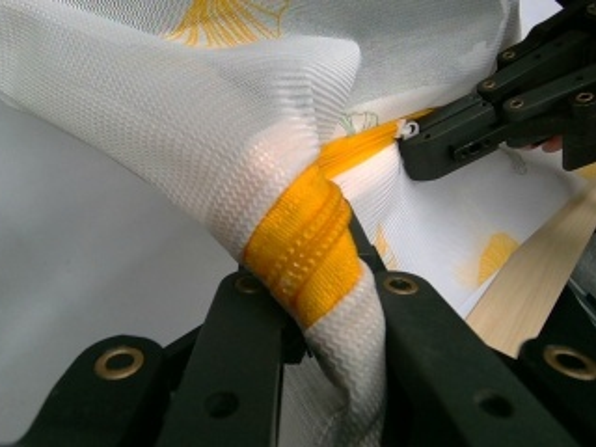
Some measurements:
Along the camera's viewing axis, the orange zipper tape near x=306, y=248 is 7cm out.
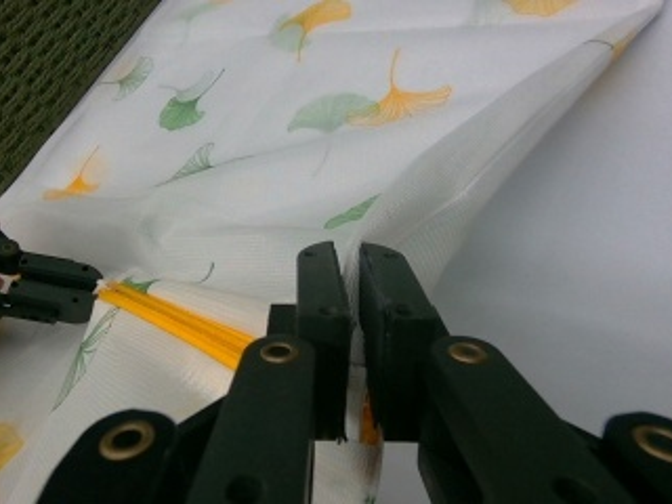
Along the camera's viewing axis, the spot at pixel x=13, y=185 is 37cm out.
